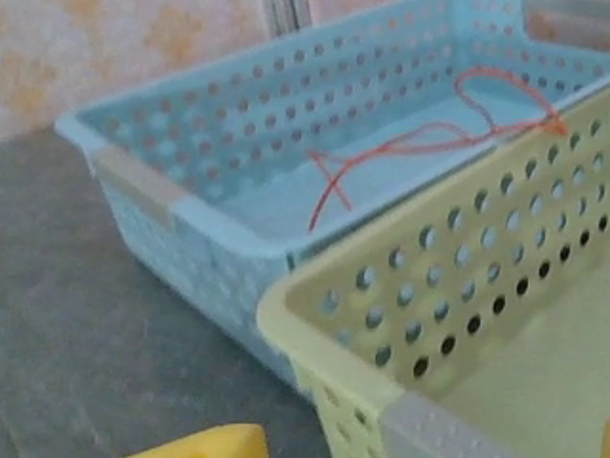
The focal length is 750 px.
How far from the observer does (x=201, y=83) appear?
0.43m

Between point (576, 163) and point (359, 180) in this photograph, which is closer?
point (576, 163)

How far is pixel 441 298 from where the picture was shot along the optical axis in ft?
0.89

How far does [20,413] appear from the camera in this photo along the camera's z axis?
336 mm

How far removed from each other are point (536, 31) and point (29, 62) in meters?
0.42

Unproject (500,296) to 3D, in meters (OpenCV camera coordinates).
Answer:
(0.079, 0.027, 0.295)

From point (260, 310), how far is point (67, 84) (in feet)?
1.68

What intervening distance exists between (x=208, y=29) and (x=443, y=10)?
11.56 inches

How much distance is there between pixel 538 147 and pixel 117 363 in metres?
0.21

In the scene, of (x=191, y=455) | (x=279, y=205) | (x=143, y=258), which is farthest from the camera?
(x=279, y=205)

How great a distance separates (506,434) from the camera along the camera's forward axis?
0.857 feet

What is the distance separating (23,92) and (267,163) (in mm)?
290

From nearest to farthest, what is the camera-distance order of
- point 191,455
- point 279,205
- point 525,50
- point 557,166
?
point 191,455
point 557,166
point 279,205
point 525,50

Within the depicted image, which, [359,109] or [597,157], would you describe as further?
[359,109]

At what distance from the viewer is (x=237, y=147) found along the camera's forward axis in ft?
1.48

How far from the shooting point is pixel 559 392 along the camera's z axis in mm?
271

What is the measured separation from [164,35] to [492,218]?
504 mm

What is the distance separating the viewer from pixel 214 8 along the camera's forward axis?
726 mm

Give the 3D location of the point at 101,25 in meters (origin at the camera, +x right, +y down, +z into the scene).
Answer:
(-0.174, -0.177, 0.671)

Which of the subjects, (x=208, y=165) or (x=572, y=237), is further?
(x=208, y=165)

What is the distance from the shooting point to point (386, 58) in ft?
1.61

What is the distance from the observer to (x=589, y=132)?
30.6cm

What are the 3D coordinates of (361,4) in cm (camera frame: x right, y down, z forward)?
(5.2, -21.0, 68.6)
